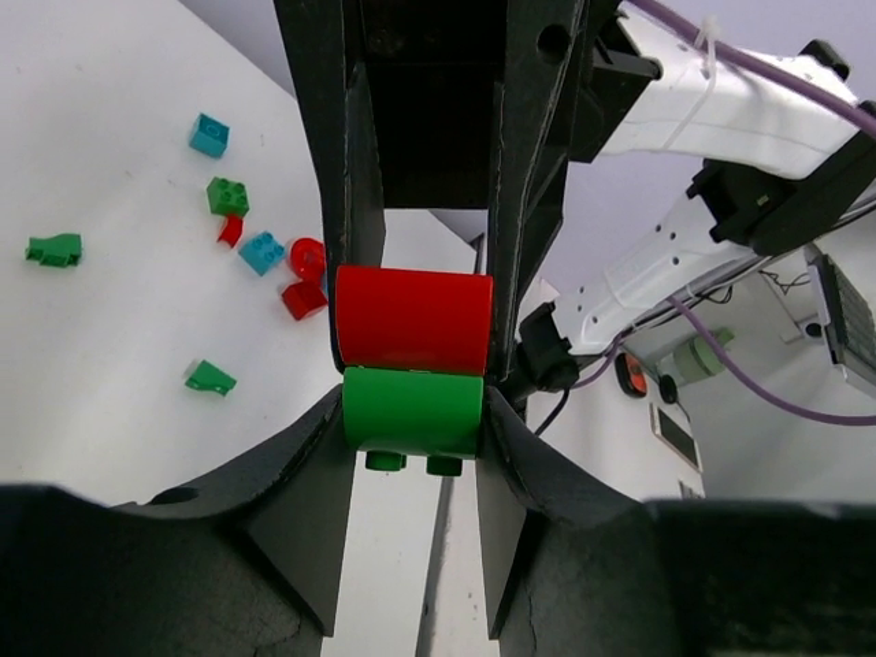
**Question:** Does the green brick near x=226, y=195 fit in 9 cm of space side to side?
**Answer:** yes

